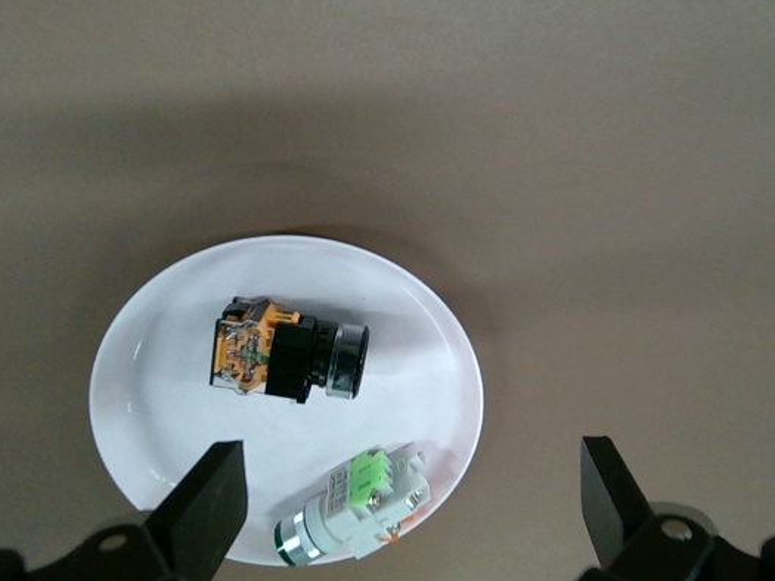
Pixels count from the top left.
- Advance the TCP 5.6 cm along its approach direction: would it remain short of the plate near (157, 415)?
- yes
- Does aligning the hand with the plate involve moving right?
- no
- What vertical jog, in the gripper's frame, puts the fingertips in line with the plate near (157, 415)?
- down: 4.1 cm
